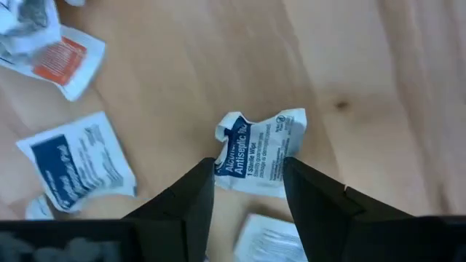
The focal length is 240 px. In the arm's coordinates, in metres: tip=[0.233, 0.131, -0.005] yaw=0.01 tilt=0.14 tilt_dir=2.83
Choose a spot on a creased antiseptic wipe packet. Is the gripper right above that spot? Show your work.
Creased antiseptic wipe packet: pixel (258, 153)
Where the gripper would land: (254, 168)
Gap right in the picture ~ 0.002 m
Gap up in the picture ~ 0.009 m
Picture right, in the arm's axes = (cos(yaw), sin(yaw)) = (cos(0.01), sin(0.01)) = (1.000, 0.010)
Picture up, in the arm's axes = (-sin(yaw), cos(yaw)) = (-0.010, 1.000)
Move = gap right * picture right + gap up * picture up = 0.002 * (1.000, 0.010) + 0.009 * (-0.010, 1.000) = (0.002, 0.009) m
Goal = tip + move = (0.233, 0.131) + (0.002, 0.009) = (0.235, 0.140) m
Distance to move = sqrt(0.002**2 + 0.009**2) = 0.009 m
Lined up (within 0.02 m)? 0.009 < 0.02, so yes
